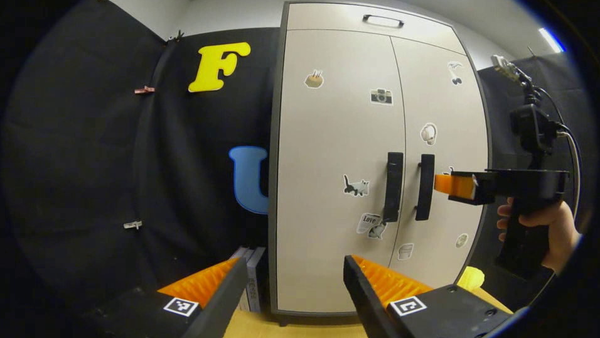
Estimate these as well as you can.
Question: how far is it the spot at (182, 194) to the spot at (241, 227)
Use mm.
Answer: My estimate is 315 mm.

Question: Please compute the straight-line distance between the spot at (194, 142) and the spot at (193, 143). Use mm.
Answer: Around 4 mm, point to point.

Question: Estimate the distance between the camera and the spot at (133, 176). Use mm.
Answer: Somewhere near 690 mm.

Question: Give me the range from the camera to the spot at (241, 227). Use mm.
Answer: The spot at (241, 227) sits about 812 mm away.

Question: I want the one farther from the camera, the spot at (373, 116) or the spot at (182, 194).
Answer: The spot at (182, 194) lies farther out.

Question: The spot at (193, 143) is how far from the camera, in mm?
Answer: Roughly 777 mm.

Question: Depth reading at the spot at (194, 142), in mm?
Answer: About 778 mm from the camera.

Question: dist the spot at (373, 116) to the spot at (177, 217), in mm?
Answer: approx 906 mm

